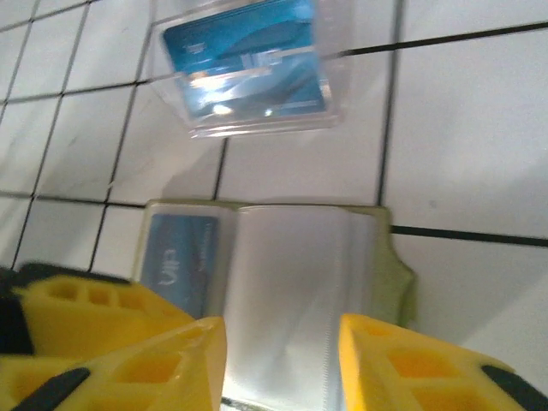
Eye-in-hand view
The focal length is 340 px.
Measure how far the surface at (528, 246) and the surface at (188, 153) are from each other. They're about 19.3 cm apart.
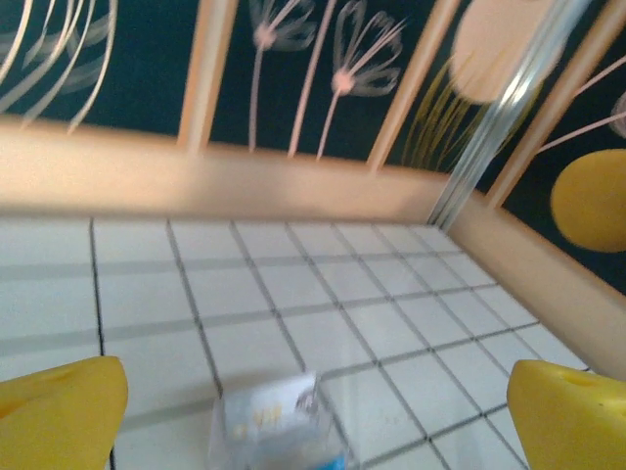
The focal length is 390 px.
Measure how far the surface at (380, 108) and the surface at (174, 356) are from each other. They're about 51.5 cm apart.
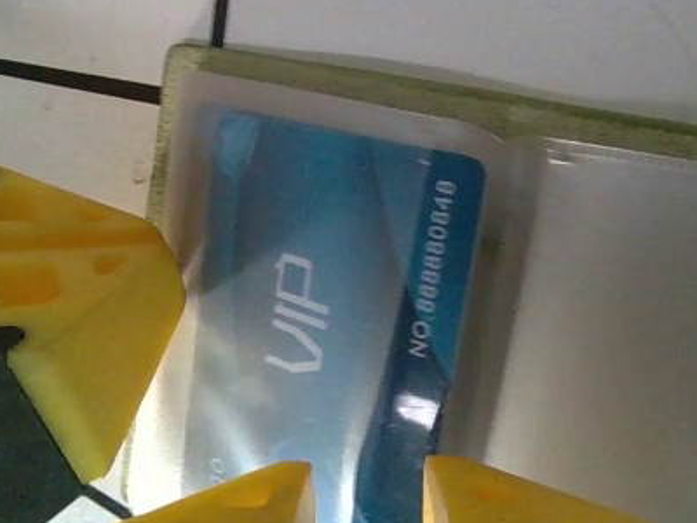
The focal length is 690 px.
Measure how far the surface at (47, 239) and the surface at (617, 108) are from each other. They're about 9.5 cm apart.
